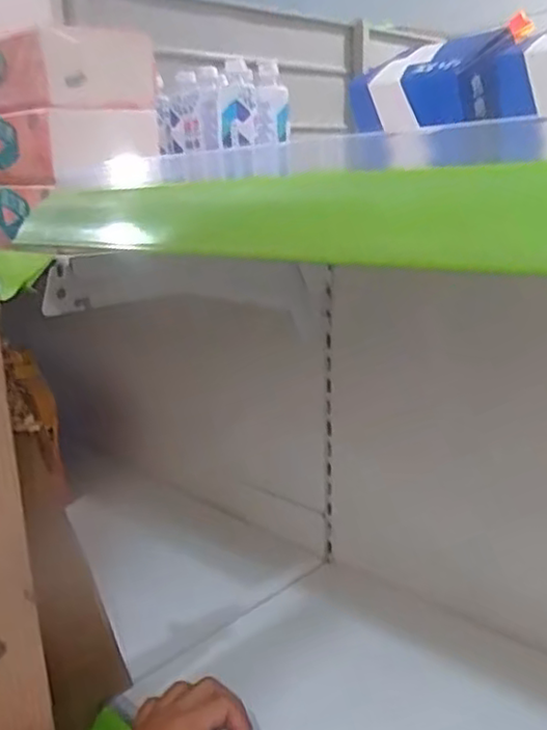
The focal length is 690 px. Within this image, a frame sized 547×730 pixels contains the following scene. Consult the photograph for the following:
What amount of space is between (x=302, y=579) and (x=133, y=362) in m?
0.326

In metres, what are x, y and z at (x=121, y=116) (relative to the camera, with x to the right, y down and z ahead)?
(-0.102, -0.167, 0.472)

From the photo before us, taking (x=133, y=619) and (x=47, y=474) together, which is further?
(x=133, y=619)

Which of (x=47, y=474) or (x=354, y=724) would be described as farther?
(x=354, y=724)

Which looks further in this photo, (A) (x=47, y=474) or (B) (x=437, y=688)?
(B) (x=437, y=688)

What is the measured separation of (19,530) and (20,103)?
0.878ft

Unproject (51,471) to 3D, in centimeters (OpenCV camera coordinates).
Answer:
(-16.1, 7.7, 49.7)

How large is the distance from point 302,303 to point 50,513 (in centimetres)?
31.1

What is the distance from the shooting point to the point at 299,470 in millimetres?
776

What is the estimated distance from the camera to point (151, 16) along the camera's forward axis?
1.050 m

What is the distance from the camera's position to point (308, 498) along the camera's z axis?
77.3cm

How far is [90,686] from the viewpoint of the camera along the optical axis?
544 millimetres

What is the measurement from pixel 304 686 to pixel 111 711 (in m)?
0.165

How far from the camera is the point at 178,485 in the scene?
0.882 metres

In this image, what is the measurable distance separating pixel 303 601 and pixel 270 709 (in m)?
0.135

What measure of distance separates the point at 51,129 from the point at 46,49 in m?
0.054

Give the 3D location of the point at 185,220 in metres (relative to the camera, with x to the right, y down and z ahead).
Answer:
(-0.044, -0.072, 0.348)

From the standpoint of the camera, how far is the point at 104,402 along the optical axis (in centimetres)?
87.4

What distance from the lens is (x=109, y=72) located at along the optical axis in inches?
17.61

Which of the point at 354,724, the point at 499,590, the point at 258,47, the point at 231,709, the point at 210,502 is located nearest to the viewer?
the point at 231,709

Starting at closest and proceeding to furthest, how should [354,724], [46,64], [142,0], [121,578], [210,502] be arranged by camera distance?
[46,64] < [354,724] < [121,578] < [210,502] < [142,0]

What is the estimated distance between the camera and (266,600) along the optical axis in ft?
2.295

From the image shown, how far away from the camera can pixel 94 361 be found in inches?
33.44
